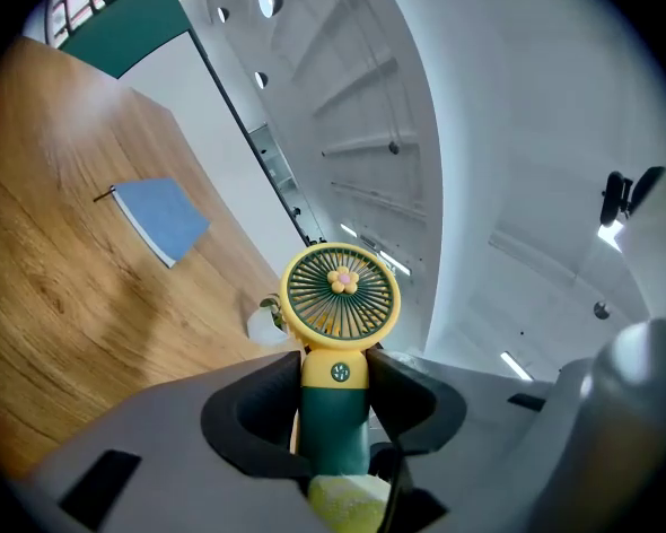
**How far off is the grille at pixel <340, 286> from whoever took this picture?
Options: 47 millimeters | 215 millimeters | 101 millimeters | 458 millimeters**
101 millimeters

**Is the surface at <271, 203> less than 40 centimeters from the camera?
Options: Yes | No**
No

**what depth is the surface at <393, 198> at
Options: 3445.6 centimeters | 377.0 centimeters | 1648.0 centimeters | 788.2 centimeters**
377.0 centimeters

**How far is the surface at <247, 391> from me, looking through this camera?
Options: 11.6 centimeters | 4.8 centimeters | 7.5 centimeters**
4.8 centimeters

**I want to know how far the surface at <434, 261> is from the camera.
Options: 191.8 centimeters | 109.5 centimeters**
191.8 centimeters

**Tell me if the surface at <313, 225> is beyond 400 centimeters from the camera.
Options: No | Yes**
Yes

